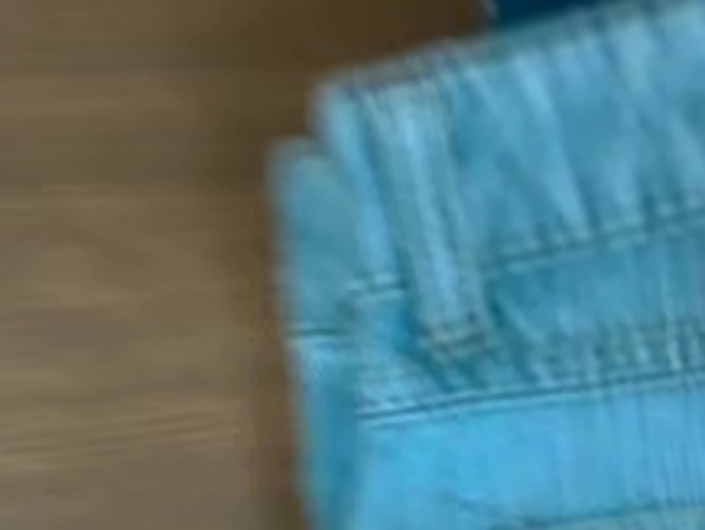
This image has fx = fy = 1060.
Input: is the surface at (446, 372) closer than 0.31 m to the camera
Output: yes
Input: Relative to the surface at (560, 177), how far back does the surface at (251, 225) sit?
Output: About 0.037 m further away.
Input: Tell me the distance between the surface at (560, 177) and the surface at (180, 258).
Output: I'd say 0.083 m.
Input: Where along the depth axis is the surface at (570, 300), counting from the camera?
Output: 0.201 m.
